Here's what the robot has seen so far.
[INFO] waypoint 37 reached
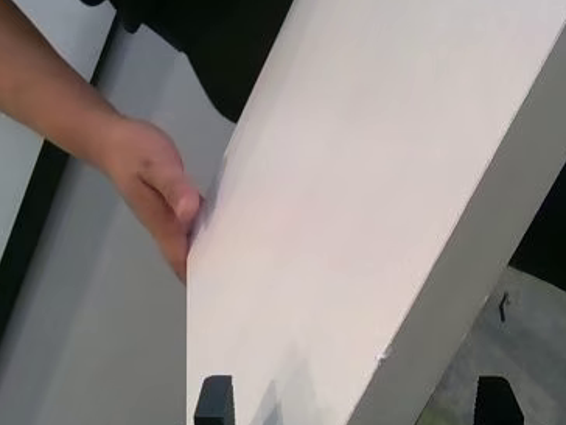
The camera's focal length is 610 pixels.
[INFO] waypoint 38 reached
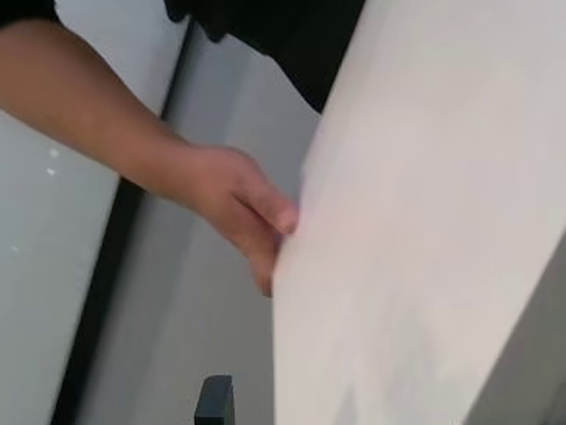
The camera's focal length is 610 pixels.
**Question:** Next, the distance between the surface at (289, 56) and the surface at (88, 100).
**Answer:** 19 cm

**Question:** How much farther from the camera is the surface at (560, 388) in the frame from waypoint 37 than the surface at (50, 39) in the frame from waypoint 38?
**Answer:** 57 cm

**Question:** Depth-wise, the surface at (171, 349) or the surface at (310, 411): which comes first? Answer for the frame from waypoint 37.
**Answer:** the surface at (310, 411)

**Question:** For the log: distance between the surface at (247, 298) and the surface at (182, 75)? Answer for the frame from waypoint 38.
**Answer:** 49 cm

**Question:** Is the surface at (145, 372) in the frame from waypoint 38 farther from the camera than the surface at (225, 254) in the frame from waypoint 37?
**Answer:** yes

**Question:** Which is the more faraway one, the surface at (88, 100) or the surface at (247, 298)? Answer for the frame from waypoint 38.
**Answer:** the surface at (247, 298)

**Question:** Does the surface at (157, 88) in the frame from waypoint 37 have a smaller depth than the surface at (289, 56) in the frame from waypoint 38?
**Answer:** no

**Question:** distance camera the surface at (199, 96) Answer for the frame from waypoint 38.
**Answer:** 124 cm

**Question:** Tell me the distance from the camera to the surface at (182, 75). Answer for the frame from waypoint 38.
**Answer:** 123 cm

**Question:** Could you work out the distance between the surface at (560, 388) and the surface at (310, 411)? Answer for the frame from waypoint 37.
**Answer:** 110 cm

